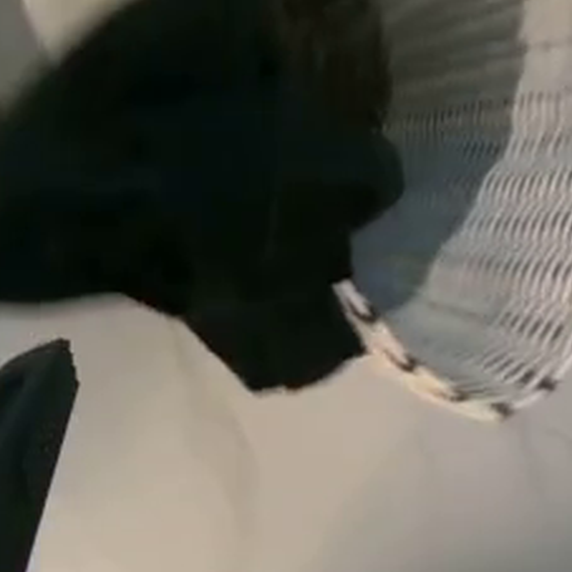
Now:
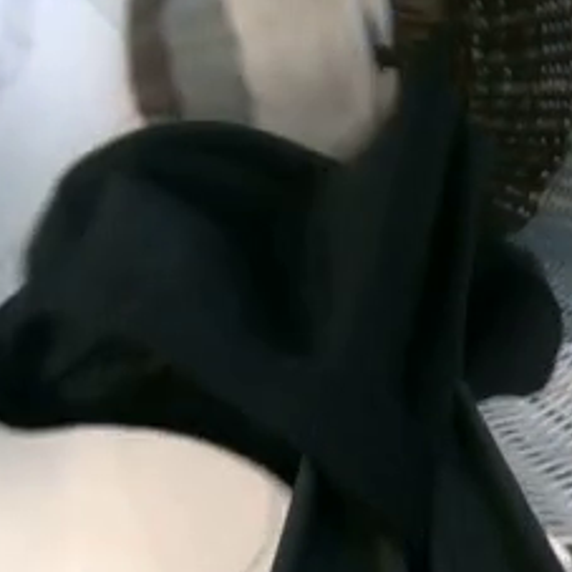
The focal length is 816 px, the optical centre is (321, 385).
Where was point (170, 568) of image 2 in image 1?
out of view
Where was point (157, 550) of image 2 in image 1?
out of view
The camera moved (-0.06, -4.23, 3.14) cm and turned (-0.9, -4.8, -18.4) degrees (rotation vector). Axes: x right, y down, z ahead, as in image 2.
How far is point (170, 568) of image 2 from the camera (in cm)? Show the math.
In image 1: out of view, so can't triangulate
Depth by eye ≈ 88.4 cm
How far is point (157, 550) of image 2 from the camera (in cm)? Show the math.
In image 1: out of view, so can't triangulate
Depth by eye ≈ 87.2 cm
